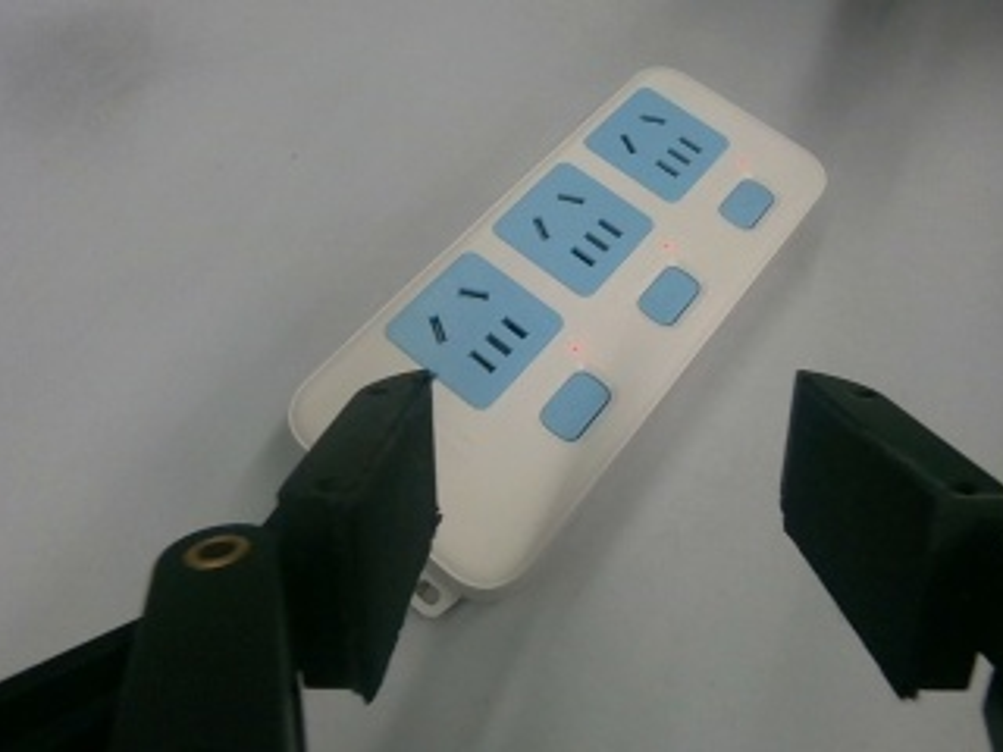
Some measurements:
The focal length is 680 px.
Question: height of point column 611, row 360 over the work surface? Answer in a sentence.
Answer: It's 1.1 inches up.

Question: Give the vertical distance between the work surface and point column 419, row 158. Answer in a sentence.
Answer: It's 0.0 inches up.

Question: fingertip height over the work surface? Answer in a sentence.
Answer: I'd estimate 3.2 inches.

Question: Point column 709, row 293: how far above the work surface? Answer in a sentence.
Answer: It's 1.1 inches up.

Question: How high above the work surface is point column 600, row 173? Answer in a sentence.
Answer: It's 1.2 inches up.

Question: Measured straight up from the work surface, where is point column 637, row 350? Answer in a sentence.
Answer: It's 1.1 inches up.

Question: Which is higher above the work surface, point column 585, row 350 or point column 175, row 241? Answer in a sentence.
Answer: It's point column 585, row 350.

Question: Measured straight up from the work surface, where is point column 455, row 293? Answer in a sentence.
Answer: It's 1.2 inches up.

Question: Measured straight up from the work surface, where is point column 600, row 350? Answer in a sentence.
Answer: Its height is 1.1 inches.

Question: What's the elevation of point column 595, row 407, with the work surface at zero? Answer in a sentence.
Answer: It's 1.1 inches up.

